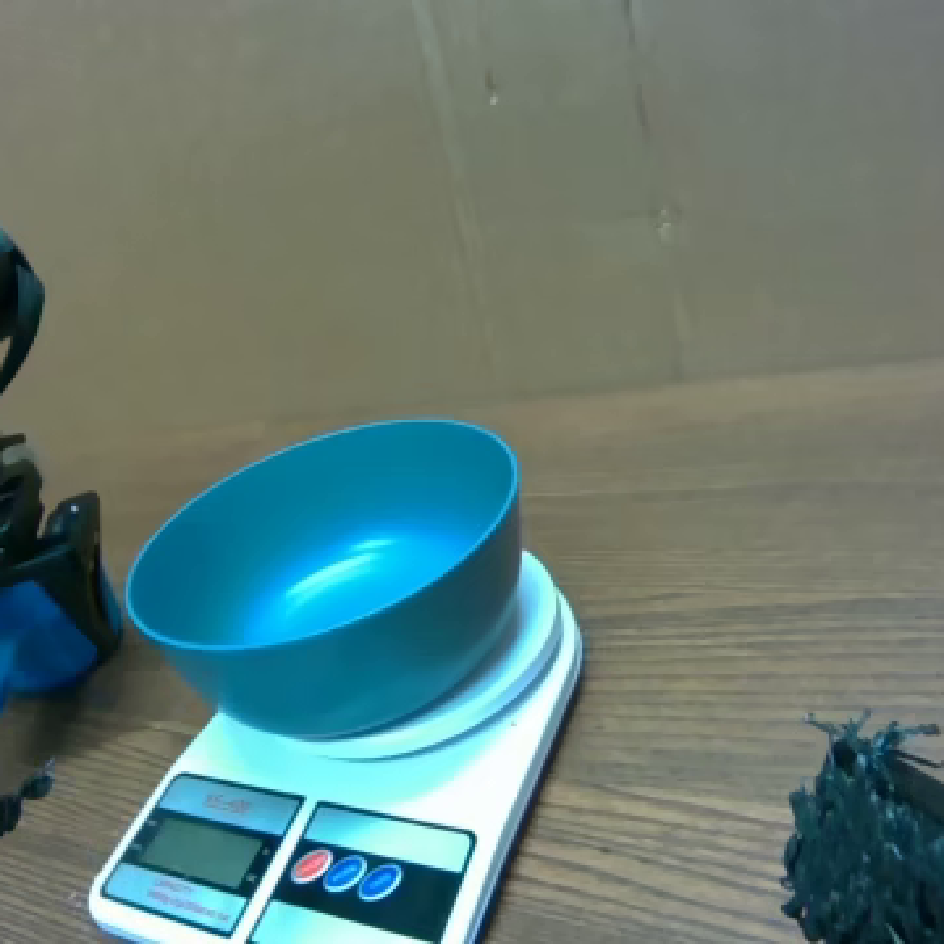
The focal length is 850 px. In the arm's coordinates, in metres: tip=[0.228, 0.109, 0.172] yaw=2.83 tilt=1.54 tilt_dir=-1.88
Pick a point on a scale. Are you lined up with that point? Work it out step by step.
Scale: pixel (302, 840)
Spot straight below the gripper: below the image
Gap right in the image ≈ -0.088 m
Gap up in the image ≈ 0.148 m
Image right, in the arm's axes = (cos(yaw), sin(yaw)) = (cos(2.83), sin(2.83)) = (-0.952, 0.307)
Image up, in the arm's axes = (-sin(yaw), cos(yaw)) = (-0.307, -0.952)
Move = gap right × image right + gap up × image up = -0.088 × (-0.952, 0.307) + 0.148 × (-0.307, -0.952) = (0.038, -0.168) m
New position = tip + move = (0.228, 0.109) + (0.038, -0.168) = (0.266, -0.059) m
Distance to move = √(0.038² + (-0.168)²) = 0.172 m
Lined up (within 0.02 m)? 0.172 ≥ 0.02, so no
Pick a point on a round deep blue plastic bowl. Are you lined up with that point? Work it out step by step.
Round deep blue plastic bowl: pixel (321, 580)
Spot straight below the gripper: below the image
Gap right in the image ≈ -0.085 m
Gap up in the image ≈ 0.284 m
Image right, in the arm's axes = (cos(yaw), sin(yaw)) = (cos(2.83), sin(2.83)) = (-0.952, 0.307)
Image up, in the arm's axes = (-sin(yaw), cos(yaw)) = (-0.307, -0.952)
Move = gap right × image right + gap up × image up = -0.085 × (-0.952, 0.307) + 0.284 × (-0.307, -0.952) = (-0.006, -0.296) m
New position = tip + move = (0.228, 0.109) + (-0.006, -0.296) = (0.222, -0.187) m
Distance to move = √((-0.006)² + (-0.296)²) = 0.296 m
Lined up (within 0.02 m)? 0.296 ≥ 0.02, so no
